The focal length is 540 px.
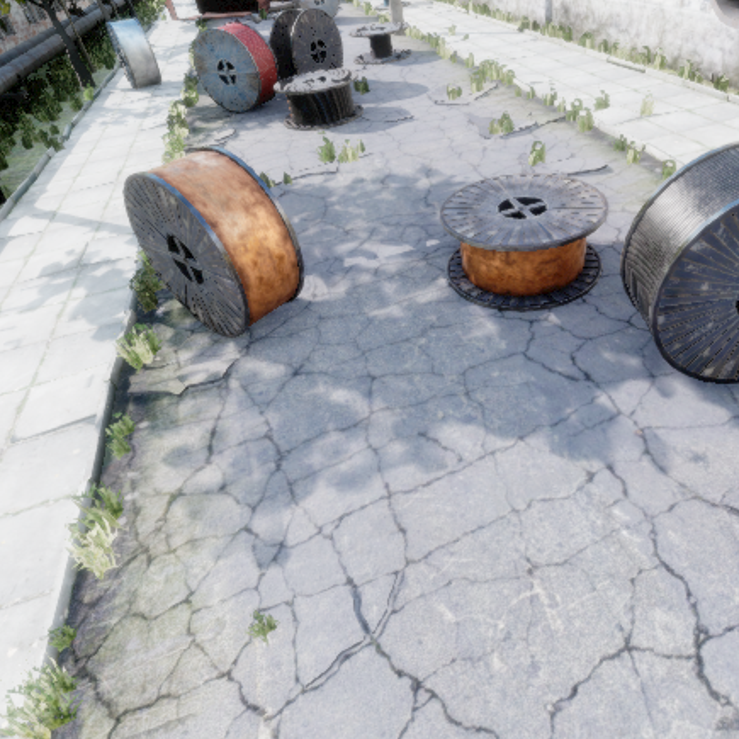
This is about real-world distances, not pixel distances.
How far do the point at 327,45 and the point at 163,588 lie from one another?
1574 centimetres

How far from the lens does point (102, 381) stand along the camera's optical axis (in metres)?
6.76

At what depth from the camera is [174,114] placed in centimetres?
1524

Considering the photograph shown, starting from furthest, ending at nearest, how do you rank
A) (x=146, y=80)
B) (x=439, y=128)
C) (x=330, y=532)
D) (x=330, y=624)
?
(x=146, y=80) → (x=439, y=128) → (x=330, y=532) → (x=330, y=624)

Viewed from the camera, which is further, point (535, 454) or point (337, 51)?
point (337, 51)

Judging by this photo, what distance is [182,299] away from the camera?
738 cm

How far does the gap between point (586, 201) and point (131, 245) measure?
7475mm

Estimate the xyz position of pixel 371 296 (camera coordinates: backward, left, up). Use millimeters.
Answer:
(-7283, -59, 988)

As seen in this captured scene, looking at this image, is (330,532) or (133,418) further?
(133,418)

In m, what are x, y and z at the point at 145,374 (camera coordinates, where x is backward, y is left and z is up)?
(-6.81, 2.60, -0.04)

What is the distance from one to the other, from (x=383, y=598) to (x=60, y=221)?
33.8 feet

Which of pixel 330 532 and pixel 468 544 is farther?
pixel 330 532

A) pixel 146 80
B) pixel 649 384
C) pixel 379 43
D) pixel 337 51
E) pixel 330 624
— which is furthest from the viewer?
pixel 146 80

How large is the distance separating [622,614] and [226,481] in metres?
3.55

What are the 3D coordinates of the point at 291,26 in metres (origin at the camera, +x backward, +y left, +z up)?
(-15.58, 2.17, 9.87)

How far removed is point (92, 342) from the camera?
7615 mm

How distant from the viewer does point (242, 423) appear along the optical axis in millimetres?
5888

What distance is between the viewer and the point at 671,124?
10.1 metres

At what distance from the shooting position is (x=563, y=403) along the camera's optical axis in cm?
521

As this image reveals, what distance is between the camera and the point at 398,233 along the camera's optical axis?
8.51m

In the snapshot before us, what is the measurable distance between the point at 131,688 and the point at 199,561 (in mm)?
942

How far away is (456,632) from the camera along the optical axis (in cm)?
385

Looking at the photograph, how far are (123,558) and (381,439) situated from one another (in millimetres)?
2384
